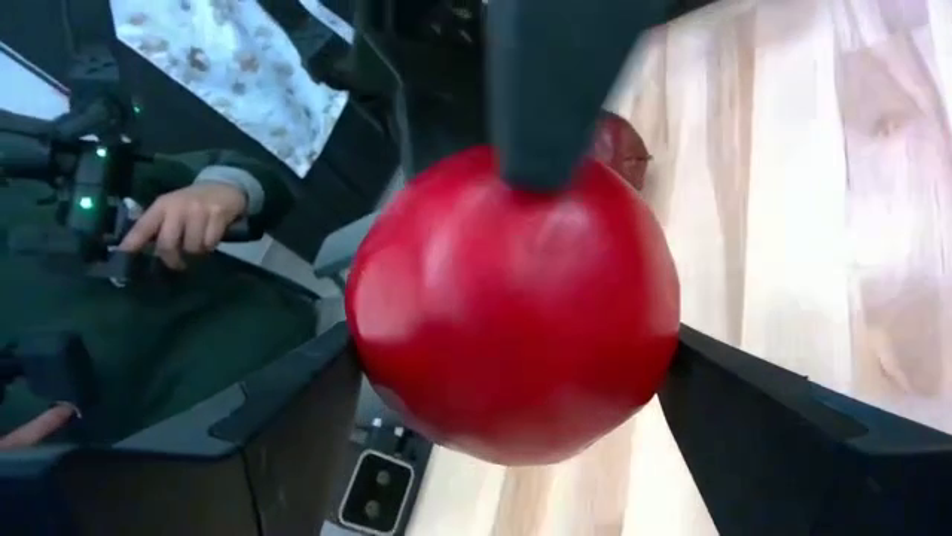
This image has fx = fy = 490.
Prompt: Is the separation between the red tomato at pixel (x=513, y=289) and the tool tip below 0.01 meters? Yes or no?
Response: no

